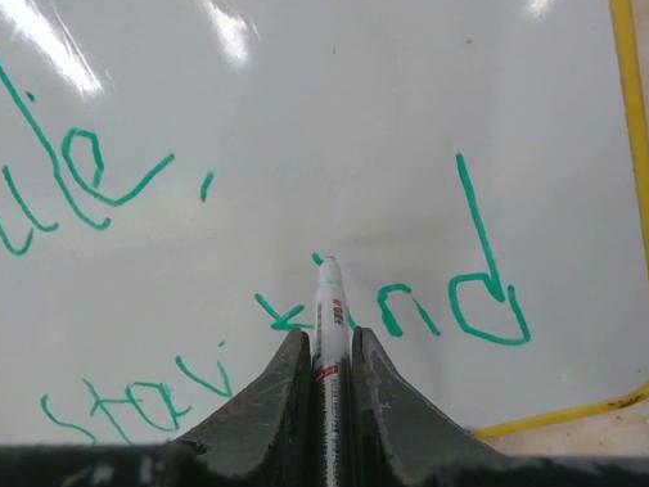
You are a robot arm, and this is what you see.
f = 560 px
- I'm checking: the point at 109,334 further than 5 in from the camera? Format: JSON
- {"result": true}
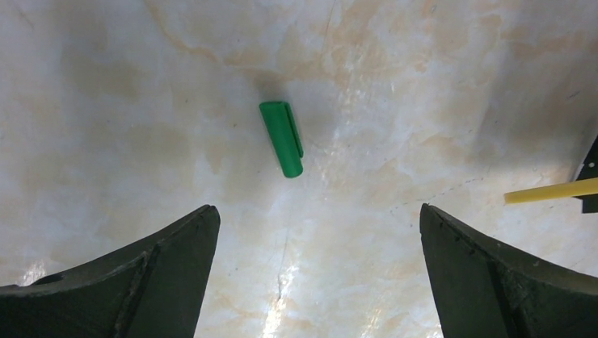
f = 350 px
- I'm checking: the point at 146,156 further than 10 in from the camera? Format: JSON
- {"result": false}
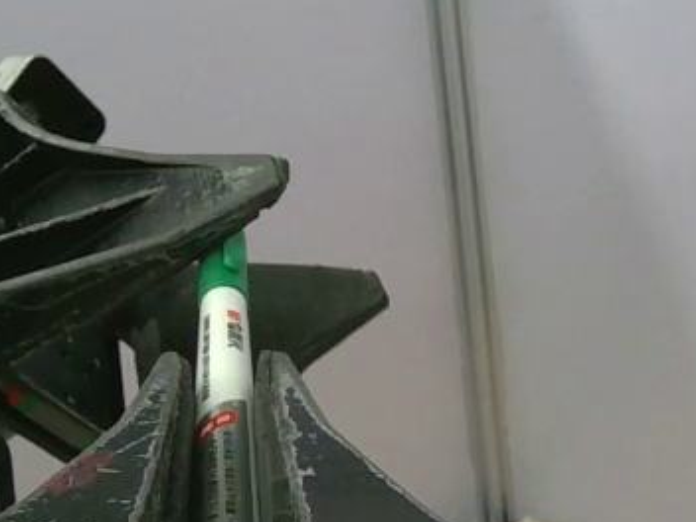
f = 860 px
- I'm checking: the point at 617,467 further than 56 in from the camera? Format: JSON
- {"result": false}
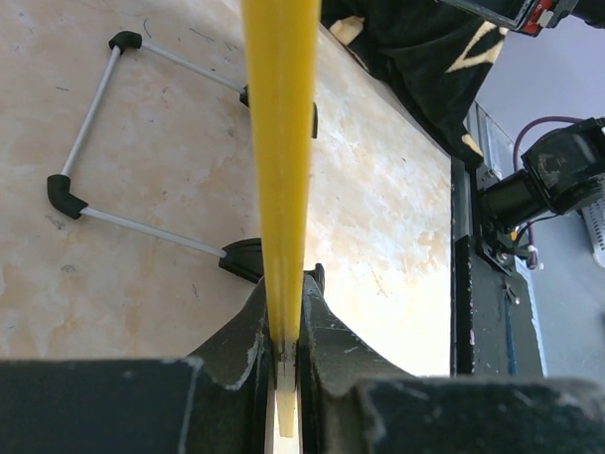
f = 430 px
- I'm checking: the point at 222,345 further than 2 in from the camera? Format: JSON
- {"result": true}
